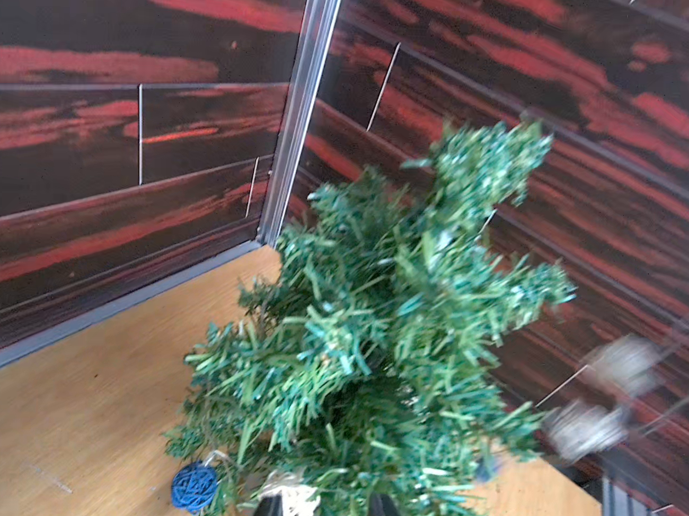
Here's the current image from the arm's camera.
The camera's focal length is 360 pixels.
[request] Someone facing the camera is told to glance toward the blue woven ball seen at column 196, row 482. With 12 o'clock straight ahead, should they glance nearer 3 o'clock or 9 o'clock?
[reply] 3 o'clock
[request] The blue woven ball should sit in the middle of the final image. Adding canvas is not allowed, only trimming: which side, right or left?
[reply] right
